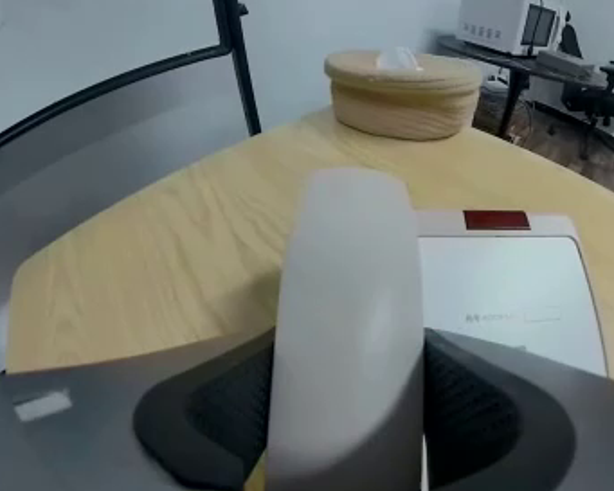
Find the depth of the spot at [573, 2].
=> about 99.3 cm
Work out how far the spot at [251, 389] is from the spot at [168, 9].
=> about 49.9 cm
Estimate the distance from the camera to the spot at [251, 389].
=> about 7.9 cm
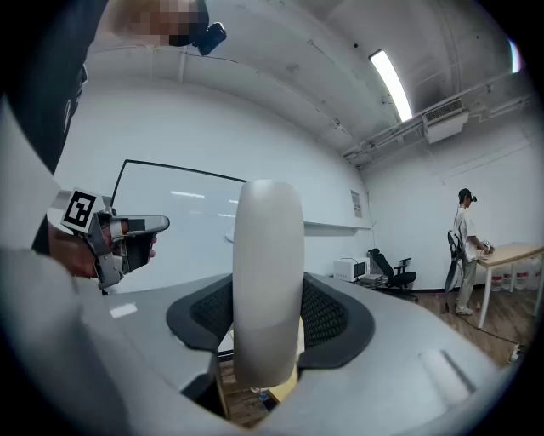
Find the depth of the spot at [225, 130].
=> about 115.5 cm
Work out how far the spot at [225, 130] is from the spot at [250, 275].
=> about 148.2 cm
Estimate the distance from the camera to the spot at [256, 137].
=> about 136.0 cm
